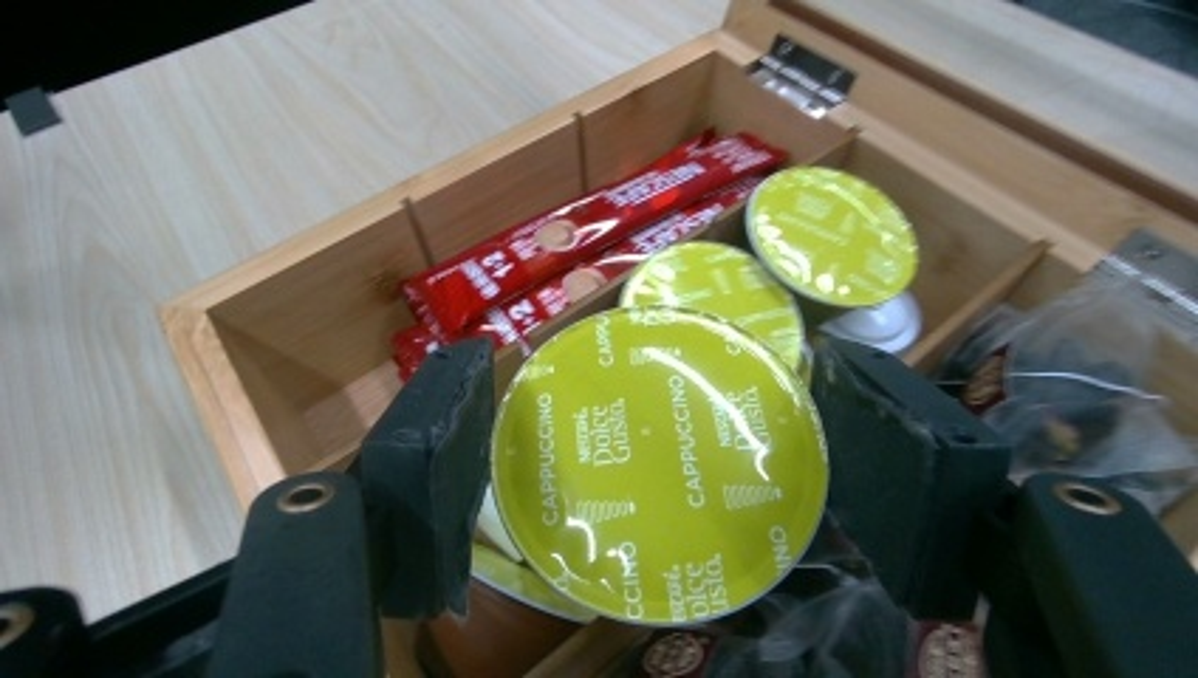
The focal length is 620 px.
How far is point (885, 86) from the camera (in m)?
0.212
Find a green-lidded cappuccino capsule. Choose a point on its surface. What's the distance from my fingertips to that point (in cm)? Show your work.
Where the fingertips would meet: at (646, 374), depth: about 11.2 cm
Green-lidded cappuccino capsule: at (656, 461), depth: about 8.0 cm
Forward = object depth - fingertip depth = 8.0 - 11.2 = -3.2 cm
Right of the fingertips: about -0.1 cm
Down from the fingertips: about 0.9 cm
Distance = sqrt(forward^2 + right^2 + down^2) = sqrt((-3.2)^2 + (-0.1)^2 + 0.9^2) = 3.3 cm
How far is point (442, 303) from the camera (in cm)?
20.3
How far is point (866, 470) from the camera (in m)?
0.080
